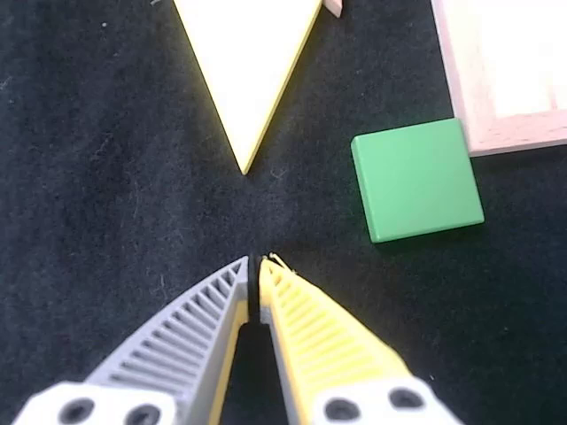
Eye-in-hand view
**Which way would you flick the yellow triangle, left or right from the camera's view, to widen its gap to the green square?**
left

**If a zoomed-in crop is centered on the yellow triangle and I want it on the green square instead, which way do I slide the crop, left or right?**
right

